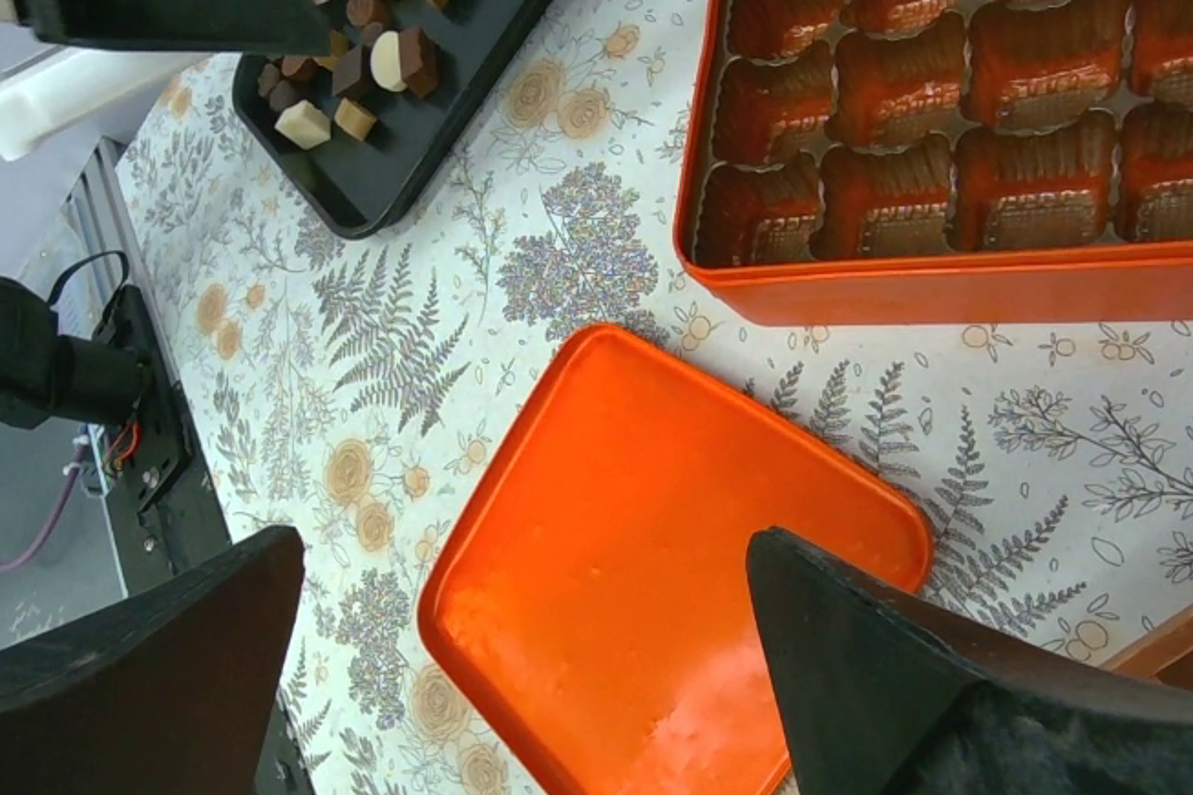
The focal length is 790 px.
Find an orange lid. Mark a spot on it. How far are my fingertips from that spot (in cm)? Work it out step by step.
Where the fingertips would meet: pixel (524, 545), depth: about 14.9 cm
Orange lid: pixel (587, 629), depth: about 35.2 cm
Ahead = object depth - fingertip depth = 35.2 - 14.9 = 20.3 cm
Right of the fingertips: about 2.7 cm
Down from the fingertips: about 6.3 cm
Total distance = sqrt(ahead^2 + right^2 + down^2) = sqrt(20.3^2 + 2.7^2 + 6.3^2) = 21.4 cm
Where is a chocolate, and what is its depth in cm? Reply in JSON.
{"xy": [415, 53], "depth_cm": 46.5}
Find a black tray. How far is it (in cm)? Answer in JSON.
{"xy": [362, 181], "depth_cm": 50.5}
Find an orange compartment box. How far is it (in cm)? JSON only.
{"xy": [1051, 68], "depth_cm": 27.1}
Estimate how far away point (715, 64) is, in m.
0.302
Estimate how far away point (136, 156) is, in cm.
71.4
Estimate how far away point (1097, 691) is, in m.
0.071
